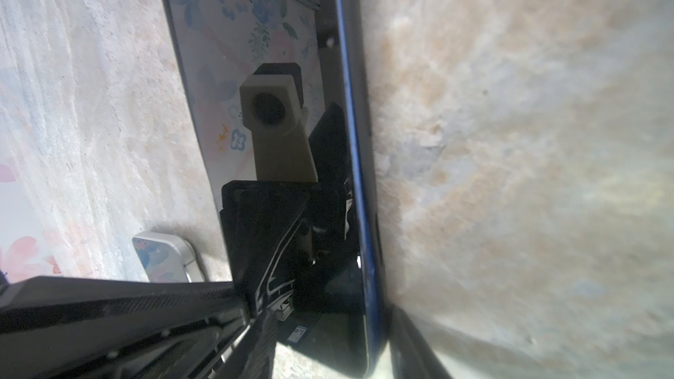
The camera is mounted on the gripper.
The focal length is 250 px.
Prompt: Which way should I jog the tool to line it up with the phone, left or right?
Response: Left.

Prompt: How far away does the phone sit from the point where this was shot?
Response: 83 mm.

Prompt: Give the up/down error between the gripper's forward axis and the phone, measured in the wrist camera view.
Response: 95 mm up.

